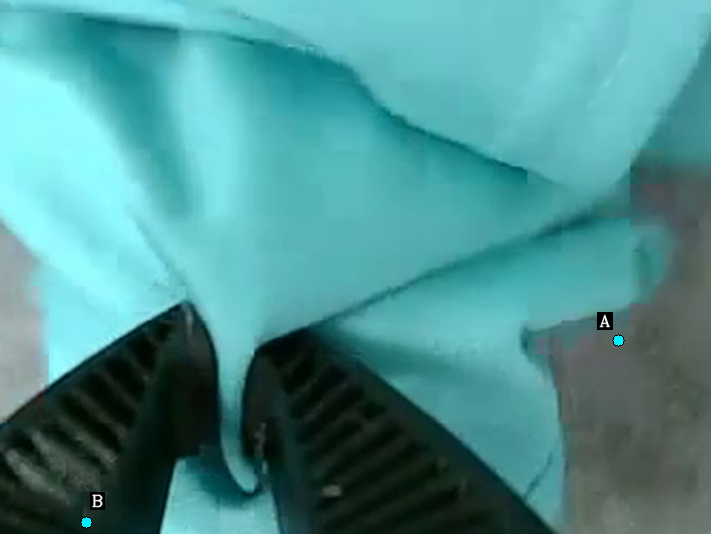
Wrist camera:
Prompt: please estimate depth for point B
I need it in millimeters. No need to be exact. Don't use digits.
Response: Ninety-three millimetres.

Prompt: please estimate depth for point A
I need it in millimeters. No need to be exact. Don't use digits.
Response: Two hundred fifty-five millimetres.

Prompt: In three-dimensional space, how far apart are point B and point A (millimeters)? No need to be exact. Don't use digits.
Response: One hundred eighty-six millimetres.

